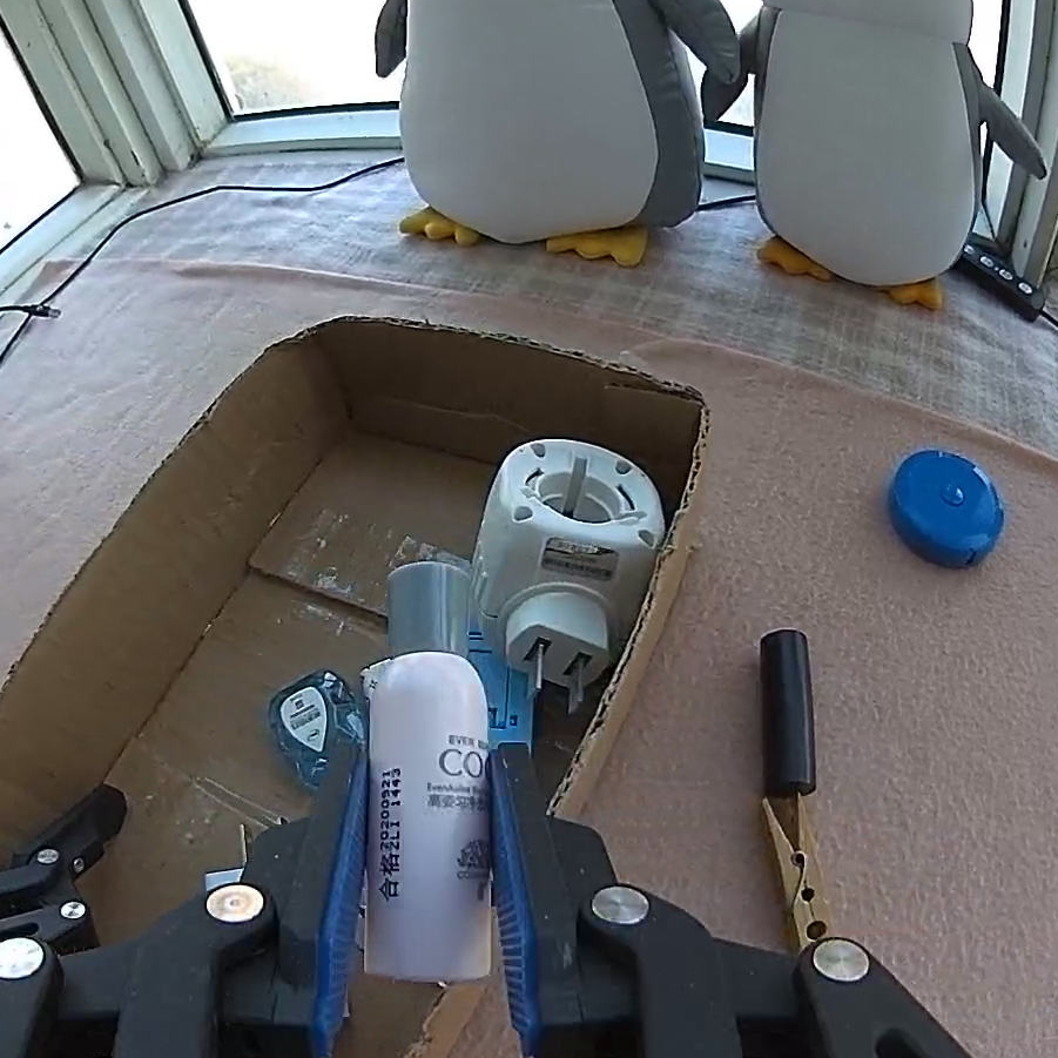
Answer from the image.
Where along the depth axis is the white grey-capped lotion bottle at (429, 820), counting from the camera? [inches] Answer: 4.3
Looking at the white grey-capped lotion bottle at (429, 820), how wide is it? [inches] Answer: 0.7
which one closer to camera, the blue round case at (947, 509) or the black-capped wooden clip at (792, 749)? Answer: black-capped wooden clip
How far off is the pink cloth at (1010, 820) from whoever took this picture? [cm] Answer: 16.8
